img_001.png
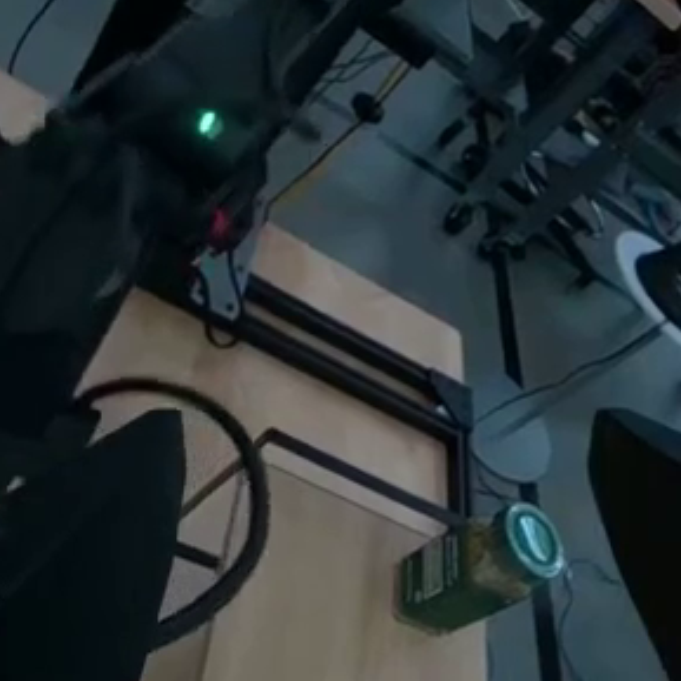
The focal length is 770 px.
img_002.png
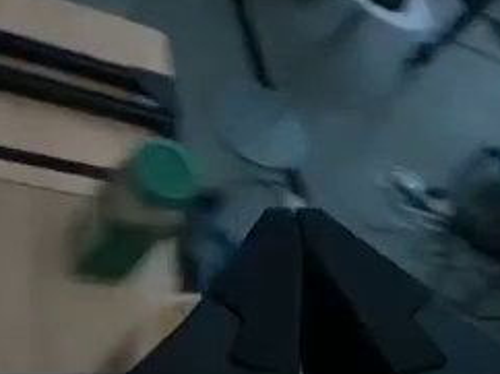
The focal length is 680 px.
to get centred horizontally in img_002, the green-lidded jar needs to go right.
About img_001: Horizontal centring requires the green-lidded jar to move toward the left.
